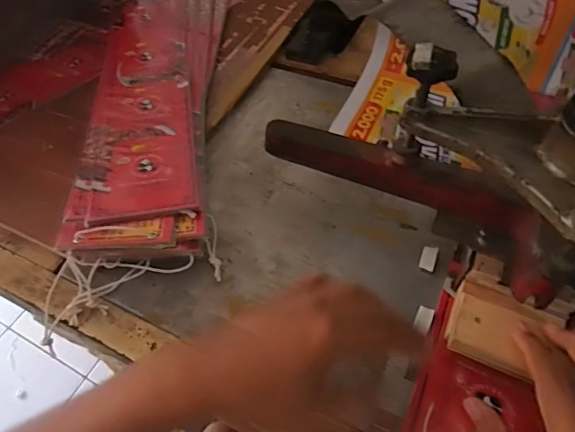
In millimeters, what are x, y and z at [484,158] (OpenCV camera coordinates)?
(139, -42, 358)

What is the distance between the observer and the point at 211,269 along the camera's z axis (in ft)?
1.424

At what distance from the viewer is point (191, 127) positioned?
1.677 feet

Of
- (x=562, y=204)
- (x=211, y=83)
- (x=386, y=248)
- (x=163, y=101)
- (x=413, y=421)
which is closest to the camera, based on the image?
(x=562, y=204)

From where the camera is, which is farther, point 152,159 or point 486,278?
point 152,159

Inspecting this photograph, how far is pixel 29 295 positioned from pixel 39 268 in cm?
2.8

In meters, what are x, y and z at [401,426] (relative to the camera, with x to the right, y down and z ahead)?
(0.081, 0.152, 0.367)

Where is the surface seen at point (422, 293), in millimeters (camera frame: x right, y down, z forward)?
(116, 66, 437)

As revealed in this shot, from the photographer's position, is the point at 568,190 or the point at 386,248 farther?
the point at 386,248

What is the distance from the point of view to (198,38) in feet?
2.114

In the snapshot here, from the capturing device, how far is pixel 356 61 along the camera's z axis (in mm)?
664

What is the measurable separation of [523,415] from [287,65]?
1.579 feet

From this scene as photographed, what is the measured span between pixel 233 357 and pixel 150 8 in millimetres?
588

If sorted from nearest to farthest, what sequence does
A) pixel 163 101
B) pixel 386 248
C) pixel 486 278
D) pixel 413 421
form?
pixel 413 421, pixel 486 278, pixel 386 248, pixel 163 101

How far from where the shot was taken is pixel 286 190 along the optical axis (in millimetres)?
511

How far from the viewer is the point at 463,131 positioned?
367 mm

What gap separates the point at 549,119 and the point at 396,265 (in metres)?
0.176

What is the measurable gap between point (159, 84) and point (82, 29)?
0.257m

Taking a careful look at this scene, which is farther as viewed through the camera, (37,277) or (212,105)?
(212,105)

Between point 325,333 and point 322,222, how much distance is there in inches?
7.68

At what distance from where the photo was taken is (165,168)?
1.515 feet

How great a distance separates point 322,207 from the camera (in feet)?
1.636

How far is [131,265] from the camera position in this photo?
42.7cm
